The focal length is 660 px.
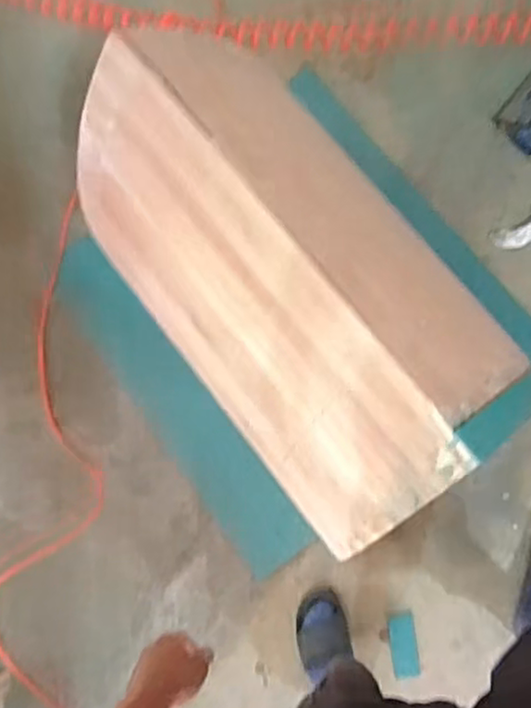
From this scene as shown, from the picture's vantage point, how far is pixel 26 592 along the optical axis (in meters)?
1.43

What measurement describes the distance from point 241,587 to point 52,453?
0.52 meters

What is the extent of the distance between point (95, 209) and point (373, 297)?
1.935 ft

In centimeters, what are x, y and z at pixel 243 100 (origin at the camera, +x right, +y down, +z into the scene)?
(-3.3, -40.9, 108.6)

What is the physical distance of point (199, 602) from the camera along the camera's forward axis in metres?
1.40

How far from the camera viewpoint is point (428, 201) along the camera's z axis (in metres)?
1.52

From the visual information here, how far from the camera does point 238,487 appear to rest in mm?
1429

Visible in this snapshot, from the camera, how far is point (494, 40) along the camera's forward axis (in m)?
1.51

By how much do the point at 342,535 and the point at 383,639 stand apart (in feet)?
1.27

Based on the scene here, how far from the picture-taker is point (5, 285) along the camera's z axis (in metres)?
1.63

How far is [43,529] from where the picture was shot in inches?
57.12

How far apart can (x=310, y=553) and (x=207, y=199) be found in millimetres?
775

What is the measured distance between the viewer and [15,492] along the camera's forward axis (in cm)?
146.9

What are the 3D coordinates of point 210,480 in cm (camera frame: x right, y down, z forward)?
(-11.9, 28.1, 144.7)

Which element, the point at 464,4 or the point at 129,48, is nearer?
the point at 129,48

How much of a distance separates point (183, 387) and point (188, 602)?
1.533 ft

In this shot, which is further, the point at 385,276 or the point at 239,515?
the point at 239,515

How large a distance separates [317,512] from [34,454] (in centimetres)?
71.1

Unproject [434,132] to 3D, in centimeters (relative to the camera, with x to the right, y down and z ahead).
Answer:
(40.9, -53.1, 157.7)

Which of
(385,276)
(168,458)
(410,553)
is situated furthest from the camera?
(168,458)

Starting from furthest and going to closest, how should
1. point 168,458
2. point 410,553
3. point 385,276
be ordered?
point 168,458
point 410,553
point 385,276

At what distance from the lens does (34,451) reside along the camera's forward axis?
152.9cm

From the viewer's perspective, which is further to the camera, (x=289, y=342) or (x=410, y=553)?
(x=410, y=553)
